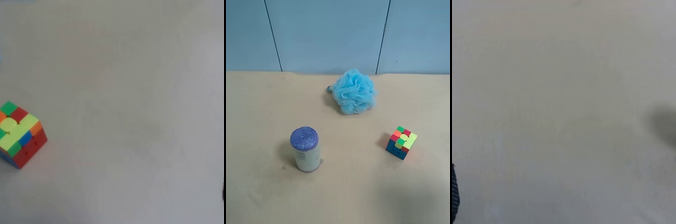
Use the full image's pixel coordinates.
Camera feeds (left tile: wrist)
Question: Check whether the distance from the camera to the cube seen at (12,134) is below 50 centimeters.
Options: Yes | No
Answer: Yes

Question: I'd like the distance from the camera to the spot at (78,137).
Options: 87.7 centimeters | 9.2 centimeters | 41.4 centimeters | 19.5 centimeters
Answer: 41.4 centimeters

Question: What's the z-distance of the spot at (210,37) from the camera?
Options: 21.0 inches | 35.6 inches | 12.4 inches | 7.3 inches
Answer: 21.0 inches

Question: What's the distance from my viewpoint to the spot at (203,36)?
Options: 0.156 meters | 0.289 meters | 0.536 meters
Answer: 0.536 meters

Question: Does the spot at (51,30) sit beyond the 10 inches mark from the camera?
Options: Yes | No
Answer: Yes

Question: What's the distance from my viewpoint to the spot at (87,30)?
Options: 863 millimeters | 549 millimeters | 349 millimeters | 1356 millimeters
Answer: 549 millimeters

